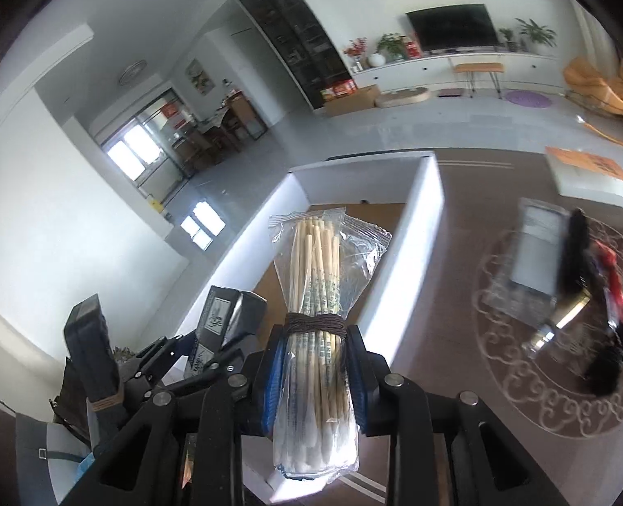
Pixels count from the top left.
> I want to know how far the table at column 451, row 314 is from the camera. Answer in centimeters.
27.1 cm
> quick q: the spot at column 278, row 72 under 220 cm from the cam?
no
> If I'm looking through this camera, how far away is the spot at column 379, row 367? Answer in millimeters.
85 mm
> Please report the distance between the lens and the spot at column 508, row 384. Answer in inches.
7.1 in
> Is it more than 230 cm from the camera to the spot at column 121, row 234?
no
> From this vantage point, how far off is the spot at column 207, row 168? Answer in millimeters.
4536 mm
